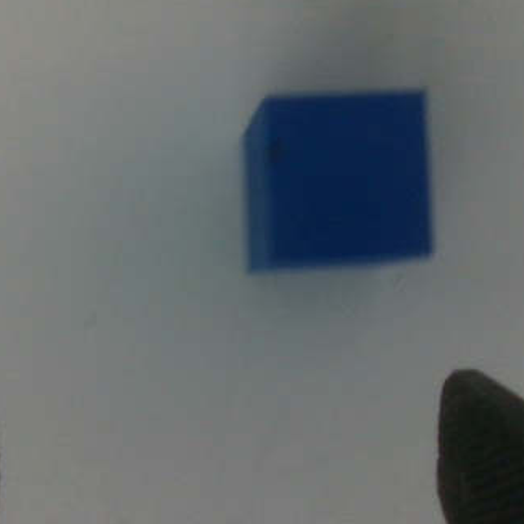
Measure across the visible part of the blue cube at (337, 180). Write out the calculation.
Actual size ~ 5.2 cm
Opposite edges: (334, 94), (341, 265)
Size in the image = sqrt((341 - 334)**2 + (265 - 94)**2) = 171 px
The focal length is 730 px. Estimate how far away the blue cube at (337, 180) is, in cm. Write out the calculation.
Depth = focal length * actual size / size in the image = 730 * 5.2 / 171 = 22.2 cm
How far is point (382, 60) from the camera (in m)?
0.281
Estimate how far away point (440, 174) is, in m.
0.279
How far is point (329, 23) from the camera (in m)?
0.280
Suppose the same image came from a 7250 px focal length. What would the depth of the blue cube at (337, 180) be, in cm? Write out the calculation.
Depth = focal length * actual size / size in the image = 7250 * 5.2 / 171 = 220.5 cm
